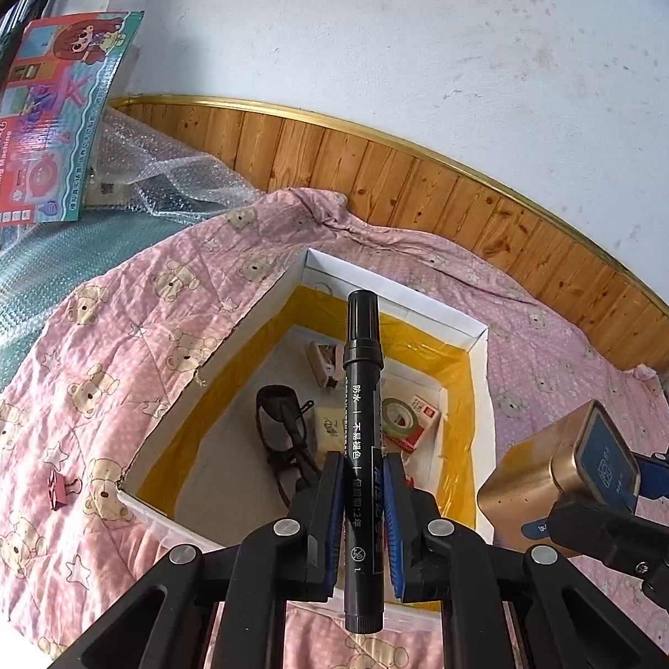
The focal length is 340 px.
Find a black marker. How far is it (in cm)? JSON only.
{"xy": [363, 359], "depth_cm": 13.0}
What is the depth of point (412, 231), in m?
0.634
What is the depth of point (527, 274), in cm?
64.9
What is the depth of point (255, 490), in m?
0.284
